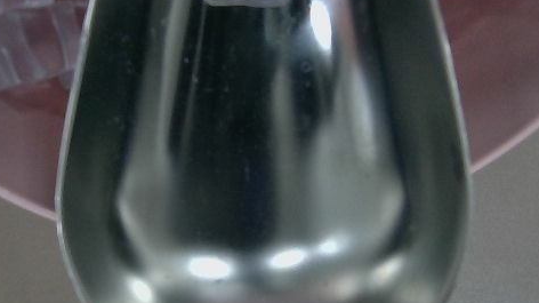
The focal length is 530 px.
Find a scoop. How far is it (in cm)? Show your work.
Location: (263, 181)
Edges: (57, 209), (467, 209)
Apparent span = 467 - 57 = 410 px
Actual span ~ 10.0 cm
Depth = focal length * actual span / apparent span = 530 * 10.0 / 410 = 12.9 cm
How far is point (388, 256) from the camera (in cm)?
12.8
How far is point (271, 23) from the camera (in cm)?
13.5
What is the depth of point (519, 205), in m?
0.285
